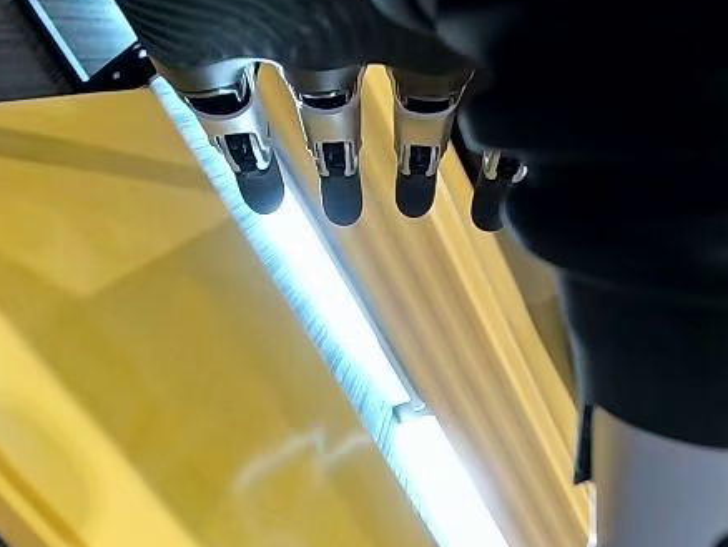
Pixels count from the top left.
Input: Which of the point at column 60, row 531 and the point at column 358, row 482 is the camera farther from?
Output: The point at column 358, row 482.
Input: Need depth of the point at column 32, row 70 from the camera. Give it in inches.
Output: 31.7 inches from the camera.
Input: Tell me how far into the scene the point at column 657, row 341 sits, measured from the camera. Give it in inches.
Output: 2.1 inches or so.
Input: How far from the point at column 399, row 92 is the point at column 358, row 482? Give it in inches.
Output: roughly 26.5 inches
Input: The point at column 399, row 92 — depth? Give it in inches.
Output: It's about 5.8 inches away.
